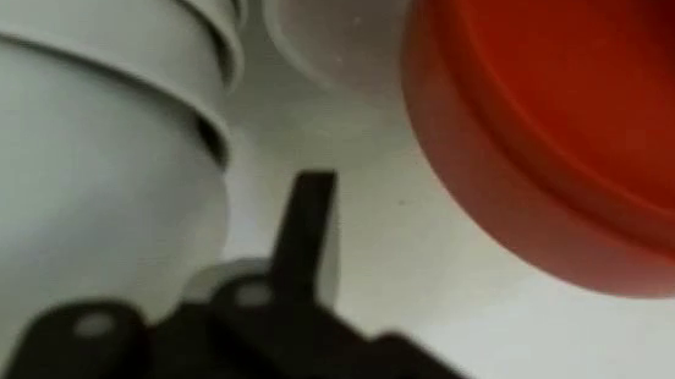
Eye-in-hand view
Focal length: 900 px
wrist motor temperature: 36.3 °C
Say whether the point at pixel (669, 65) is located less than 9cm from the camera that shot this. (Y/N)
N
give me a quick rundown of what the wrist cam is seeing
A black gripper comes in from the bottom over a pale, off-white surface. There are stacked whitish rounded items on the left and a round red object on the right. Part of a translucent rounded item shows at the top.
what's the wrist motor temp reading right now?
36.3 °C
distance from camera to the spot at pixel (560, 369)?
39.5cm
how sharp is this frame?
It's soft and blurry overall, with little fine detail.
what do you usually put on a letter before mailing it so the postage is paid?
A stamp
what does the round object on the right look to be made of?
It looks like smooth plastic.
